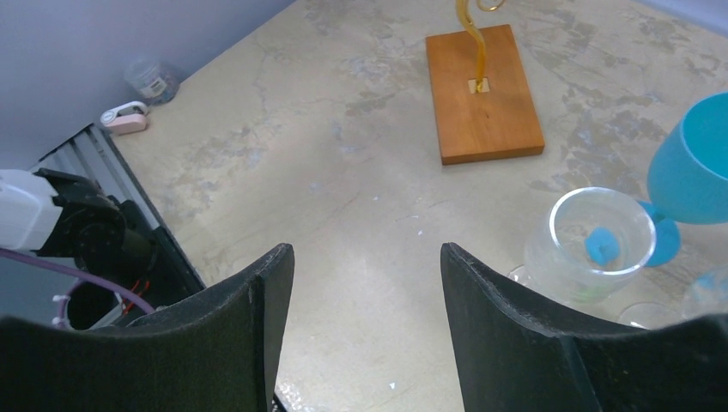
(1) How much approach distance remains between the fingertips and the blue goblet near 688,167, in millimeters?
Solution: ~98 millimeters
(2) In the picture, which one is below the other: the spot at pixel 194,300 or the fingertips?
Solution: the spot at pixel 194,300
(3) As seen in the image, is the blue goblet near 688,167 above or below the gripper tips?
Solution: above
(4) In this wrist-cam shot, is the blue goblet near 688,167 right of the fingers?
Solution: yes
